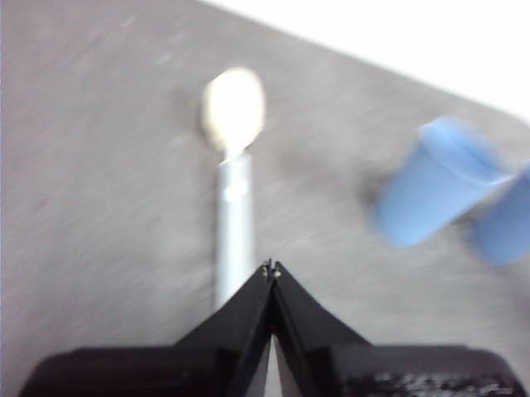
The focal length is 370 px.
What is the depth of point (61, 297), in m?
0.214
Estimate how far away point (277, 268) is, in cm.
12.4
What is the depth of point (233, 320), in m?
0.089
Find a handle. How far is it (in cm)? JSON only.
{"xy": [236, 265], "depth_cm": 28.0}
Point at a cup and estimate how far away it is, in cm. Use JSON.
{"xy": [451, 169], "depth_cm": 31.3}
